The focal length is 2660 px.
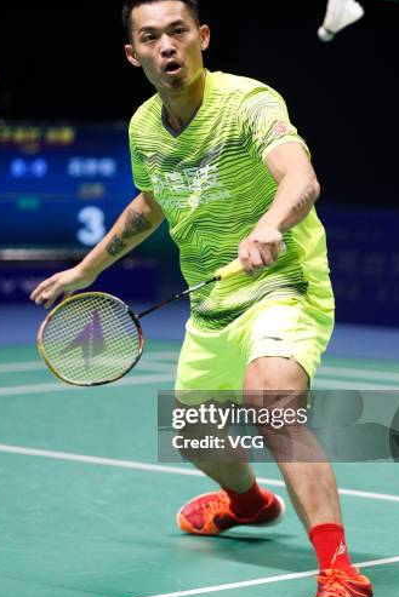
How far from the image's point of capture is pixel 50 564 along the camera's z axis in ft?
27.5

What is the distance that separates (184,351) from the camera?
8432 millimetres

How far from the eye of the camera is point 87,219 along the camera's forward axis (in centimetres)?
2081

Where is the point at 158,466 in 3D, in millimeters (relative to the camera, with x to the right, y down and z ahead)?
(-174, 710, 11202)

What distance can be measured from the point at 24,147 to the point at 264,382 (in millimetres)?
13309

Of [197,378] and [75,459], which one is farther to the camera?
[75,459]

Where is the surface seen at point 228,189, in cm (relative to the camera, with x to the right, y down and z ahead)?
(9, -32, 788)

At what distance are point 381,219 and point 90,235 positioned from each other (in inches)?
100

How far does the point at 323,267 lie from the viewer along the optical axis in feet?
26.2

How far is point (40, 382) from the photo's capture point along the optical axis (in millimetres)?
15218

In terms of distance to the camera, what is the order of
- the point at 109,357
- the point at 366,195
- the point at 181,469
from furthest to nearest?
the point at 366,195 > the point at 181,469 > the point at 109,357

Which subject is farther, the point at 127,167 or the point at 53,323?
the point at 127,167

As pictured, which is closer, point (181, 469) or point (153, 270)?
point (181, 469)

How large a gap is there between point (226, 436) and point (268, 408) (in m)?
1.36

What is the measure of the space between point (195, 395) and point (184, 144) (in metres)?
0.89

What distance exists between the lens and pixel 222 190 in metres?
7.90

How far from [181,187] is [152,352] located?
9.43 m

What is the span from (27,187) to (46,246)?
1.72ft

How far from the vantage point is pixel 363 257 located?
64.8 ft

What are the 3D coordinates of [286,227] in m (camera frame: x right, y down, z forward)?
(0.23, -0.19, 7.06)

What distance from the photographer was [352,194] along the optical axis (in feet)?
82.7

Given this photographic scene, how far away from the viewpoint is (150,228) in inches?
346

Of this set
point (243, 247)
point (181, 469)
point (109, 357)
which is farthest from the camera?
point (181, 469)
